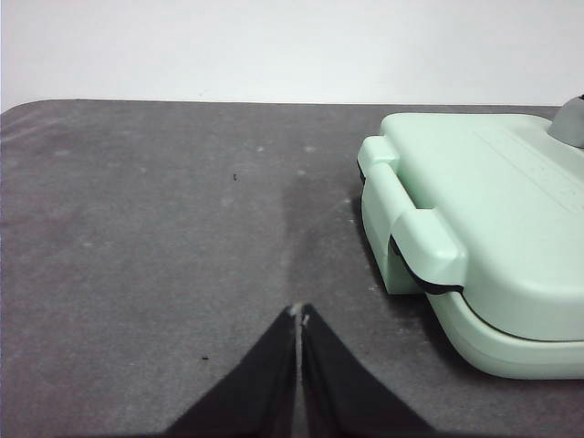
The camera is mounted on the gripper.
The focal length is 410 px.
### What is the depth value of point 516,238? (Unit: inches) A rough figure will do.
9 inches.

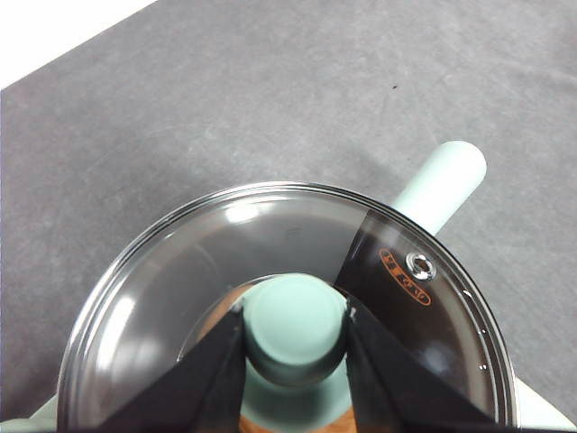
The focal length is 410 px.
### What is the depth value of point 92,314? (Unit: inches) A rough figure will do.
6 inches.

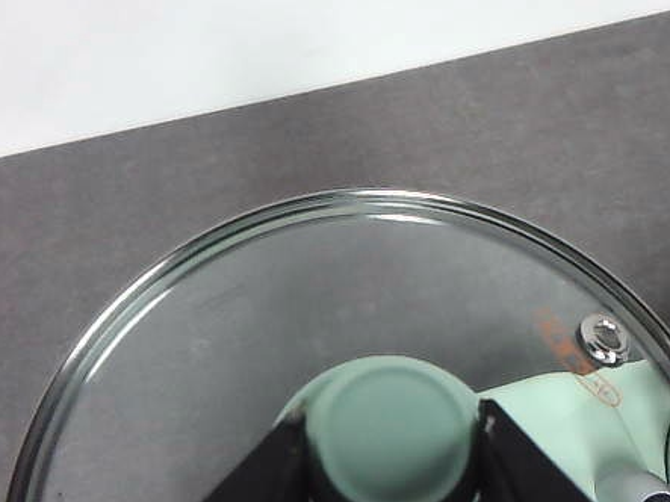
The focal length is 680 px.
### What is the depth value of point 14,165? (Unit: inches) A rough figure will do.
22 inches.

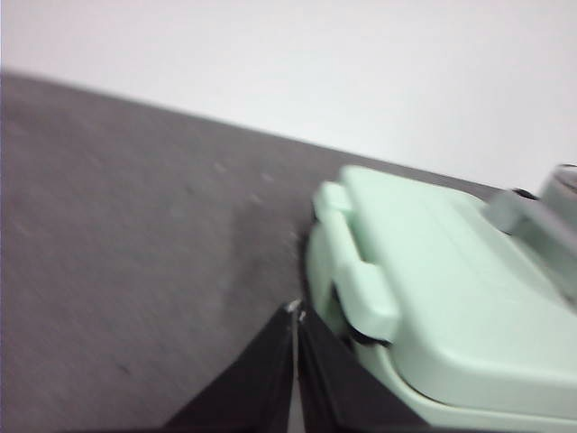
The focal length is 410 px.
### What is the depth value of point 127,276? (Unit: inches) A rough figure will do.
12 inches.

